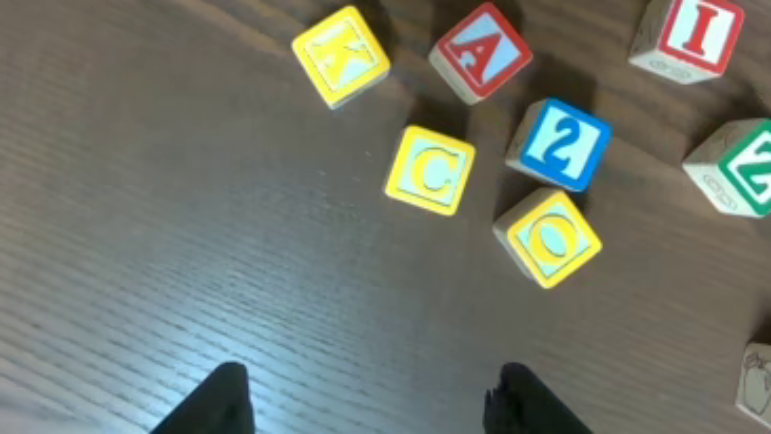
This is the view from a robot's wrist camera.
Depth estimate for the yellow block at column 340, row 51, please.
0.273 m
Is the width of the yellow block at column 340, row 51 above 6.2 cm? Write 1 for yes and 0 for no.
0
